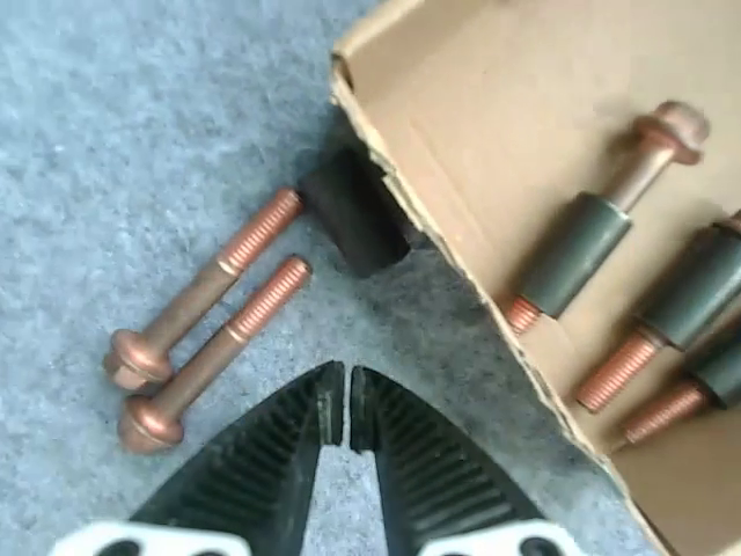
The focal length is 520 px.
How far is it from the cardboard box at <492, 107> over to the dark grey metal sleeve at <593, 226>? Approx. 4.3 centimetres.
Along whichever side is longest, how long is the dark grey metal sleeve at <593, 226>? Approx. 3.4 centimetres.
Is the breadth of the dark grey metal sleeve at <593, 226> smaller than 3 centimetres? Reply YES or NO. YES.
